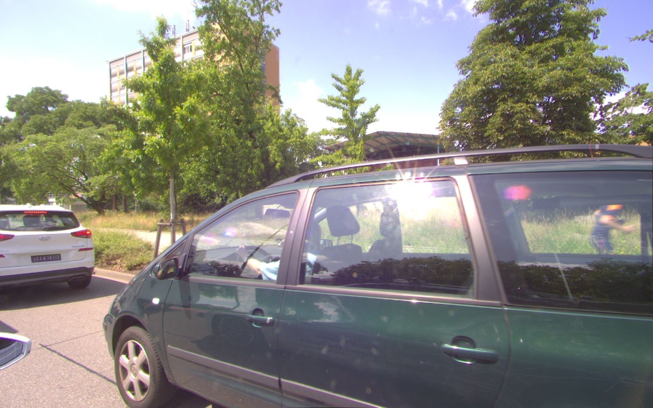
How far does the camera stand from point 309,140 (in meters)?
17.9

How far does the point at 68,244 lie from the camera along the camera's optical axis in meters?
6.00

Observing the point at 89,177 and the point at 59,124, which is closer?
the point at 89,177

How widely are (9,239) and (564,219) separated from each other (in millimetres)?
7277

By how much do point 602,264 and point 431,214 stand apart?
186 centimetres

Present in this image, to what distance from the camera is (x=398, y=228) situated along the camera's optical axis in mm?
1575

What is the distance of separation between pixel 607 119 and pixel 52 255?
2433cm

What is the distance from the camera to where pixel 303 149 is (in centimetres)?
1895

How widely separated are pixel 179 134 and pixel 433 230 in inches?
296

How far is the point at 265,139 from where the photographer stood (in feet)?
73.2

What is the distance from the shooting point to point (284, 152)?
22833mm

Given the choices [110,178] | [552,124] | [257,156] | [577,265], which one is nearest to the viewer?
[577,265]

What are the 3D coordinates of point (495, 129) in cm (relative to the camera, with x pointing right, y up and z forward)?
(663, 304, 1313)

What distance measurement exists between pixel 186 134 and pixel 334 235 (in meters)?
6.42

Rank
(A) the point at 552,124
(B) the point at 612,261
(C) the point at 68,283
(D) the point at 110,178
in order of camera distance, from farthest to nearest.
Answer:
1. (D) the point at 110,178
2. (A) the point at 552,124
3. (C) the point at 68,283
4. (B) the point at 612,261

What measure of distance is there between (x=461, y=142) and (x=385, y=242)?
13.8 metres

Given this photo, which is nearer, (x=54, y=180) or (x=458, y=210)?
(x=458, y=210)

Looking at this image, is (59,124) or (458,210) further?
(59,124)

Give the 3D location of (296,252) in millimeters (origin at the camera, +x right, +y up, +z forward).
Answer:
(-331, -436, 3628)

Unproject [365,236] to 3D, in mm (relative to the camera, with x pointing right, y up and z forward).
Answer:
(229, -150, 1998)

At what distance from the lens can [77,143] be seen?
92.4 ft

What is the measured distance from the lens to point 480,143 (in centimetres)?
1422

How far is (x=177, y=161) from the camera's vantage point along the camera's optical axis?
787 centimetres
